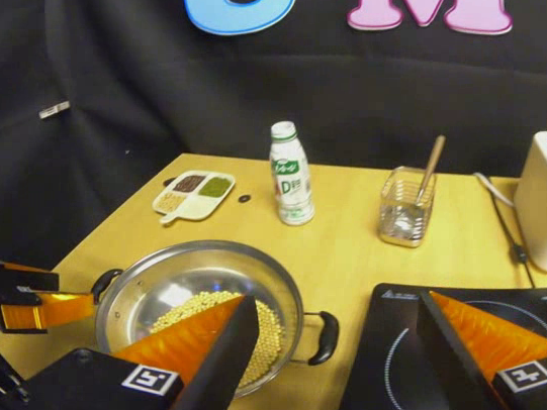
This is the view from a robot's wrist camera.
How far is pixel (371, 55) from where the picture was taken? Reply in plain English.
Measured from the camera, pixel (371, 55) is 65.1 cm away.
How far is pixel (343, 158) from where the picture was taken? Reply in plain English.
Measured from the camera, pixel (343, 158) is 85.8 cm away.
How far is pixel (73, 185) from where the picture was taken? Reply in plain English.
Measured from the camera, pixel (73, 185) is 100.9 cm away.
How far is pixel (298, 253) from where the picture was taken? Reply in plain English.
Measured from the camera, pixel (298, 253) is 54.3 cm away.
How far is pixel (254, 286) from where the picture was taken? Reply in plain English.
Measured from the camera, pixel (254, 286) is 43.9 cm away.
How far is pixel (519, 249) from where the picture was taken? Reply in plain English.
Measured from the camera, pixel (519, 249) is 41.0 cm away.
